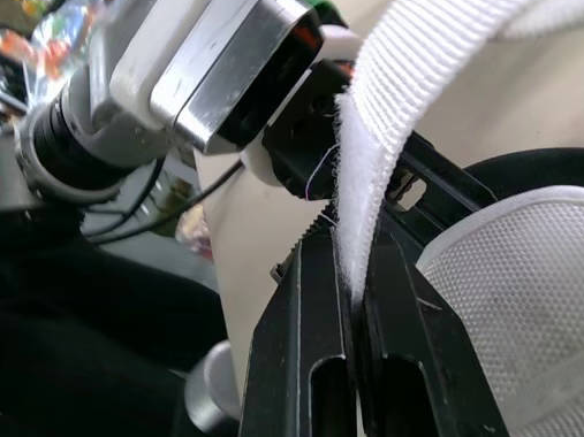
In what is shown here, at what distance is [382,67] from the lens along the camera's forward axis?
66mm

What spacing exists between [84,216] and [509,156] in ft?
0.805

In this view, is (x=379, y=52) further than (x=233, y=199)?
No

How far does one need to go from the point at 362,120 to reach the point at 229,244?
24.5 cm

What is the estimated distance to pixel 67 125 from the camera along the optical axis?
218 mm

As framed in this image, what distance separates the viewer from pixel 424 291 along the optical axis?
70mm

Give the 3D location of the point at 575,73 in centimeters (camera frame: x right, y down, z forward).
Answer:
(11.4, -5.9, 17.4)

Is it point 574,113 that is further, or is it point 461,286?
point 574,113

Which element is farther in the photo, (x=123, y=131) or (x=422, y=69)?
(x=123, y=131)

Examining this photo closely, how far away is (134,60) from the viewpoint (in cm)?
10.1

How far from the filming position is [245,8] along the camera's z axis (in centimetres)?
9.5

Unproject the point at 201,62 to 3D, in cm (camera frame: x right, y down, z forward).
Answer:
(-2.0, -3.4, 9.8)

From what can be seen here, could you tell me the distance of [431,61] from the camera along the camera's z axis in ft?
0.201

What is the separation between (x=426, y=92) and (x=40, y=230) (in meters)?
0.262

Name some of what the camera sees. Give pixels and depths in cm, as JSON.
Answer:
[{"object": "white strap", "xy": [406, 122], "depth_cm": 6.4}]

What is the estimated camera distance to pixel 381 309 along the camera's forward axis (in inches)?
2.61

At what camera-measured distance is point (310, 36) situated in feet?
0.356

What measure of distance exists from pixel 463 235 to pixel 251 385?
0.067 metres
